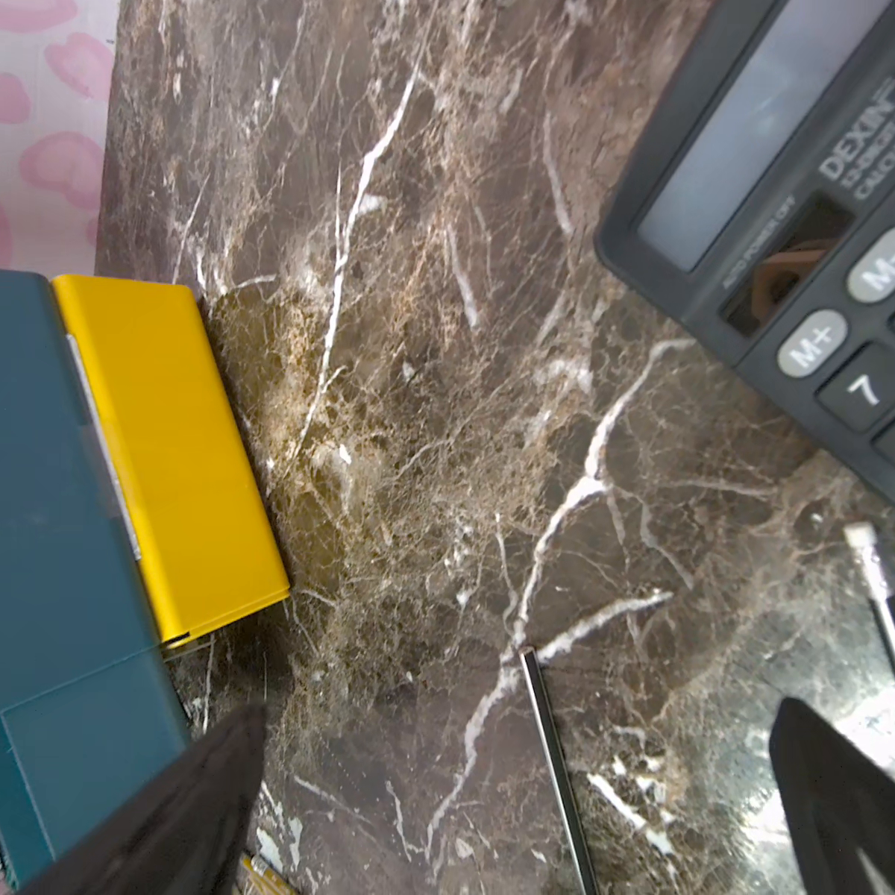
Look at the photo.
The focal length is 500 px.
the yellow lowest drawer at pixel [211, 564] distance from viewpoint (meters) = 0.279
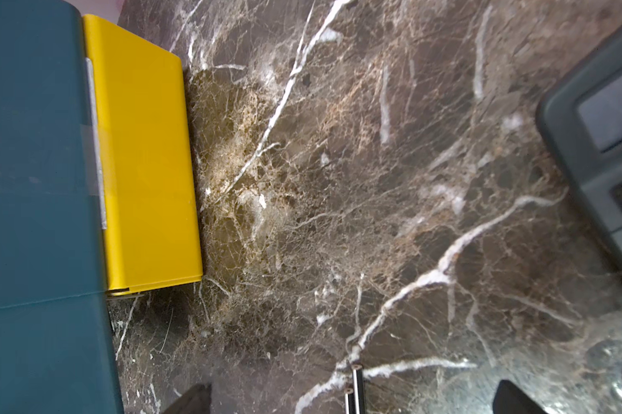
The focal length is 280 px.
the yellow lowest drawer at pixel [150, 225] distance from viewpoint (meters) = 0.227
